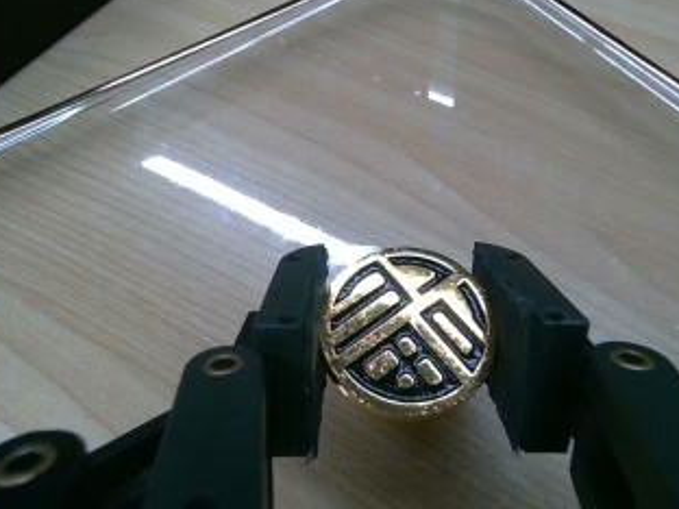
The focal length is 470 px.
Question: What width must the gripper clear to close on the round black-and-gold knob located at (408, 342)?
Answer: 2.7 cm

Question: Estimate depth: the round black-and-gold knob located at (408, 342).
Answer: 7.3 cm

